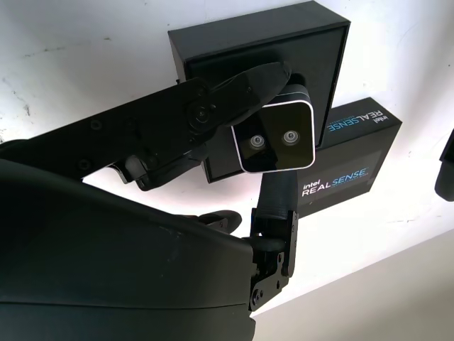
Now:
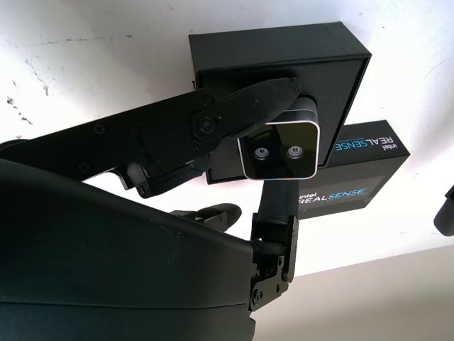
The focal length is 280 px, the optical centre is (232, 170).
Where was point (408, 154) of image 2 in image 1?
[400, 122]
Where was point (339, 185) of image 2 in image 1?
[340, 168]
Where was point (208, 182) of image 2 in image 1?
[209, 181]
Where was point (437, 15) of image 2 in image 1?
out of view
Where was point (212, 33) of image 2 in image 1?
[189, 25]
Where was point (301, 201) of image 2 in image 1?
[305, 192]
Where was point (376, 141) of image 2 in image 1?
[366, 117]
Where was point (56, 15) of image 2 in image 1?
[30, 24]
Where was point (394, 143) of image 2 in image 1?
[384, 115]
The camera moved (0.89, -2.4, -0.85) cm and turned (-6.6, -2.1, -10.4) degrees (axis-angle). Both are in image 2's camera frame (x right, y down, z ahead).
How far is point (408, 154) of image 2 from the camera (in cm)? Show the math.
Match in image 1: (400, 122)
Lens distortion: small
With the camera's turn undone = (400, 122) rotated by (6.6, 2.1, 10.4) degrees = (427, 121)
Shift in y = 121 - 154 = -33 px
Pixels from centre = 121 - 170 = -49 px
Depth = (focal length × move down - pixels from centre × move ahead) / shift = (280 × (-2.4) - (-49) × (-0.85)) / (-33) = (-672 - 41.65) / (-33) = -713.65 / (-33) = 21.6 cm
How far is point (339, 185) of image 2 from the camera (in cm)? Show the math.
Match in image 1: (340, 168)
Lens distortion: small
With the camera's turn undone = (340, 168) rotated by (6.6, 2.1, 10.4) degrees = (354, 156)
Shift in y = 156 - 185 = -29 px
Pixels from centre = 156 - 170 = -14 px
Depth = (focal length × move down - pixels from centre × move ahead) / shift = (280 × (-2.4) - (-14) × (-0.85)) / (-29) = (-672 - 11.9) / (-29) = -683.9 / (-29) = 23.6 cm
